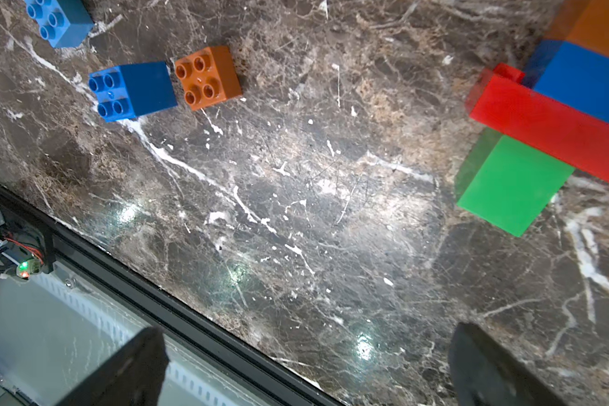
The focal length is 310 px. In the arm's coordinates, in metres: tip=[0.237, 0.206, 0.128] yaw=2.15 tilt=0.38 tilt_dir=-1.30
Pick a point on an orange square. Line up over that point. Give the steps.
Orange square: at (205, 70)
Where the gripper would land: (378, 186)
Offset right in the picture ≈ -0.111 m
Offset up in the picture ≈ 0.066 m
Picture right, in the arm's axes = (cos(yaw), sin(yaw)) = (cos(2.15), sin(2.15)) = (-0.547, 0.837)
Picture up, in the arm's axes = (-sin(yaw), cos(yaw)) = (-0.837, -0.547)
Move = offset right × picture right + offset up × picture up = -0.111 × (-0.547, 0.837) + 0.066 × (-0.837, -0.547) = (0.005, -0.129) m
Goal = tip + move = (0.237, 0.206) + (0.005, -0.129) = (0.242, 0.077) m
Distance to move = √(0.005² + (-0.129)²) = 0.129 m
Already lined up (within 0.02 m)? 0.129 ≥ 0.02, so no
